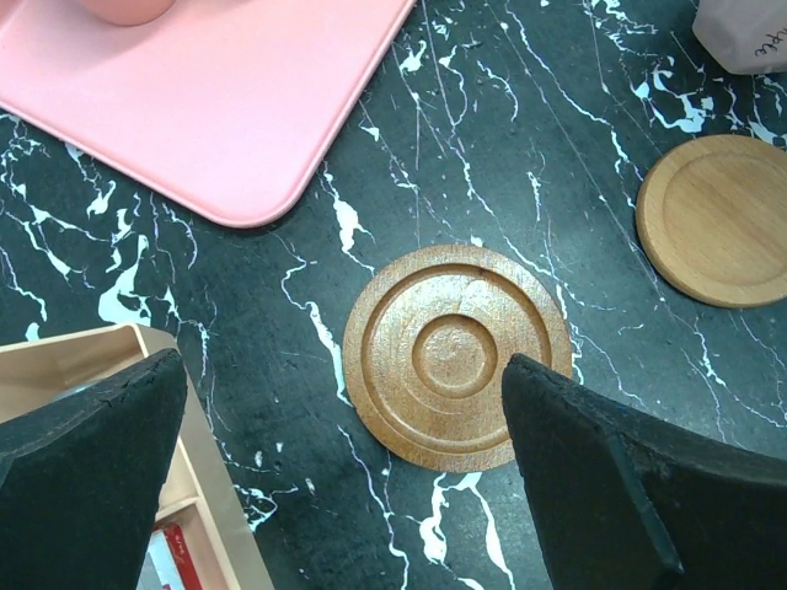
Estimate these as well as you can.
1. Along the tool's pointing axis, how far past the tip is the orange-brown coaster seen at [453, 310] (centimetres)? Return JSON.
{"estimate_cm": 8.1}
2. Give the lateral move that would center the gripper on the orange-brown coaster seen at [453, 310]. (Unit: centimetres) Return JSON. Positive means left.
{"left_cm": -5.2}
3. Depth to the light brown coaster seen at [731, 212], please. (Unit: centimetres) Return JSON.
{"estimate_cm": 26.2}
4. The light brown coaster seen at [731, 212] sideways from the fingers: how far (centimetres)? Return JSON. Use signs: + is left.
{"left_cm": -19.2}
